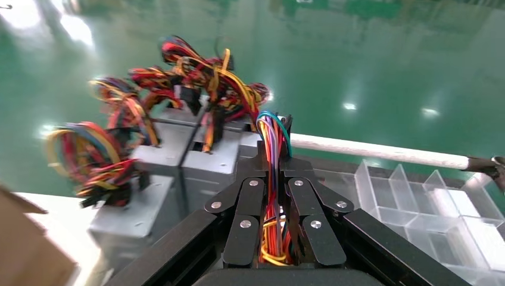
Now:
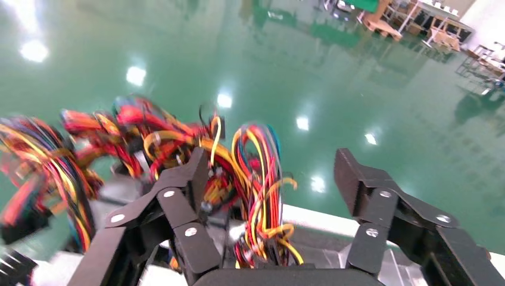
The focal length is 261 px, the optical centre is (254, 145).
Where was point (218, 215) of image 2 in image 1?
[233, 124]
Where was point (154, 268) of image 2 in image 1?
[194, 151]
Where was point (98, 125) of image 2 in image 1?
[152, 75]
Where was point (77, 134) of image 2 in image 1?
[140, 82]
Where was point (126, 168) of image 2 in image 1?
[173, 104]
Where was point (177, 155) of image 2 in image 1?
[201, 80]
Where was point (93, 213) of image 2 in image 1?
[154, 128]
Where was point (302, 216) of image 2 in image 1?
[317, 143]
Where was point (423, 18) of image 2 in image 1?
out of view
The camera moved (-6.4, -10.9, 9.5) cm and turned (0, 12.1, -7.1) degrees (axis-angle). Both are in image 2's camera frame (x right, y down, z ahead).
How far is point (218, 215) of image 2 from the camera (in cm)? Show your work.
Match in image 1: (233, 124)
Lens distortion: small
With the camera's turn undone = (233, 124) rotated by (0, -12.1, 7.1) degrees = (179, 117)
Parallax in y = 117 - 215 = -98 px
Pixels from centre = 117 - 145 = -28 px
Depth = (focal length × move down - pixels from centre × move ahead) / parallax = (261 × (-10.9) - (-28) × 9.5) / (-98) = (-2844.9 - (-266)) / (-98) = -2578.9 / (-98) = 26.3 cm
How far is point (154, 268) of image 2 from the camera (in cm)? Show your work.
Match in image 1: (194, 151)
Lens distortion: small
With the camera's turn undone = (194, 151) rotated by (0, -12.1, 7.1) degrees = (132, 140)
Parallax in y = 140 - 268 = -128 px
Pixels from centre = 140 - 145 = -5 px
Depth = (focal length × move down - pixels from centre × move ahead) / parallax = (261 × (-10.9) - (-5) × 9.5) / (-128) = (-2844.9 - (-47.5)) / (-128) = -2797.4 / (-128) = 21.9 cm
